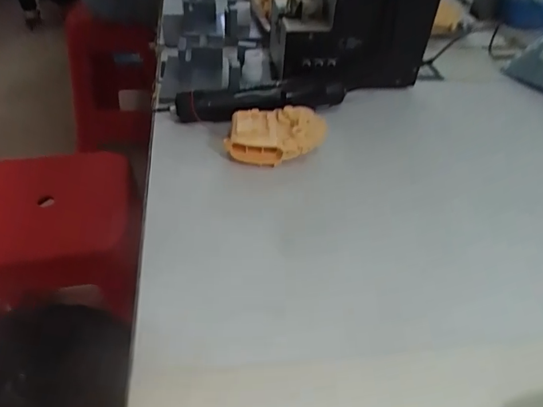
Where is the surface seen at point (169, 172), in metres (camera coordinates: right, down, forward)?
(-0.126, -0.038, 0.566)

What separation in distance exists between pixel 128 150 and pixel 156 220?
57.7cm

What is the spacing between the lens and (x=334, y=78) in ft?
1.94

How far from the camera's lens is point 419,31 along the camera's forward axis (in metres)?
0.55

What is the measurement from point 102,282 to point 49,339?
0.23 metres

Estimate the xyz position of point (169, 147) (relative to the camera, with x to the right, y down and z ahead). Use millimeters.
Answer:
(-120, -67, 540)

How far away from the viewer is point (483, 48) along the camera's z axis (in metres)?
0.70

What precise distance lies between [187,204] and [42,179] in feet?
1.40

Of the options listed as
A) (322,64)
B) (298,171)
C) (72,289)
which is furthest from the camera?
(72,289)

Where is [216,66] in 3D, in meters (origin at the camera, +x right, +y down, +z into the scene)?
(-0.076, -0.189, 0.629)

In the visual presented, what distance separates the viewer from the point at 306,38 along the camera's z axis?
53.4 cm

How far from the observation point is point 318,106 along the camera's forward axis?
552 millimetres

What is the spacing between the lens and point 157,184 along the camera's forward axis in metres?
0.60

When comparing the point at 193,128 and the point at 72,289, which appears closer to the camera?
the point at 193,128

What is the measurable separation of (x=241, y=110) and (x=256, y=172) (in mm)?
69

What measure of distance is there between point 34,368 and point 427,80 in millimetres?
620

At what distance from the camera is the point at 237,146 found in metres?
0.46

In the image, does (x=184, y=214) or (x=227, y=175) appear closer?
(x=227, y=175)

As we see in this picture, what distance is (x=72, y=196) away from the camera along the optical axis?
86.9 centimetres

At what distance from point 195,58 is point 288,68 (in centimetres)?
13.5

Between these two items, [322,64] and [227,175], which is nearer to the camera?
[227,175]

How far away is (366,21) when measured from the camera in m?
0.52

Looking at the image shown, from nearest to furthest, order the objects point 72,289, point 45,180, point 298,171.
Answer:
point 298,171, point 72,289, point 45,180
